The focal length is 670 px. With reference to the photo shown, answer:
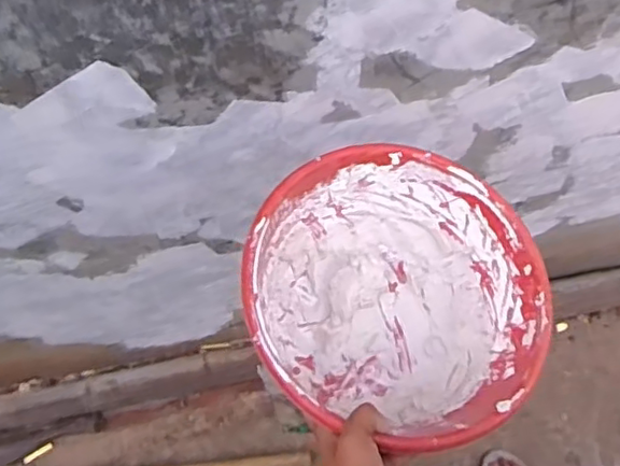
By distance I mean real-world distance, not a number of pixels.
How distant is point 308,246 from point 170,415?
92.2 cm

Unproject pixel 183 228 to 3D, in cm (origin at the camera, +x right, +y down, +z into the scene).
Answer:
(-16.2, -0.6, 85.4)

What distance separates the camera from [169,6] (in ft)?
1.625

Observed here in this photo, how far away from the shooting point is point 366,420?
1.637 ft

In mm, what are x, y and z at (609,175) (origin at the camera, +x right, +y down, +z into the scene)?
(446, -85, 1000)

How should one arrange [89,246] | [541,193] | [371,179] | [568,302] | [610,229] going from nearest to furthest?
[371,179] → [89,246] → [541,193] → [610,229] → [568,302]

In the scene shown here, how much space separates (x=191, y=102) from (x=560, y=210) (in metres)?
0.727

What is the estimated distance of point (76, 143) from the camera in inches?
25.05

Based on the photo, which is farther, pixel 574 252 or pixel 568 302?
pixel 568 302

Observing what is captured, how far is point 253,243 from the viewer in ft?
1.786

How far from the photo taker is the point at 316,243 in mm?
652

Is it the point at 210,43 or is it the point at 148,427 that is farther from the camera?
the point at 148,427

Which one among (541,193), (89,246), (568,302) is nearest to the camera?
(89,246)

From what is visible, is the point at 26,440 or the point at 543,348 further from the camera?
the point at 26,440

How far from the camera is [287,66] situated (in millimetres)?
592

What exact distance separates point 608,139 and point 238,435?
3.092 ft

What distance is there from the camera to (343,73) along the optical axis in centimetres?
61.9

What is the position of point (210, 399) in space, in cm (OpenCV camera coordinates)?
(-21.5, 35.9, 144.3)

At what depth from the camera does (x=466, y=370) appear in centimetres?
62.1

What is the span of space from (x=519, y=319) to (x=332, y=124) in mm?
270

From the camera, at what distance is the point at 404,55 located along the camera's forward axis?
2.001 feet

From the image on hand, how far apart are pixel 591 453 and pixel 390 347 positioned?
3.436ft

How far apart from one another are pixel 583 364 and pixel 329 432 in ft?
3.864
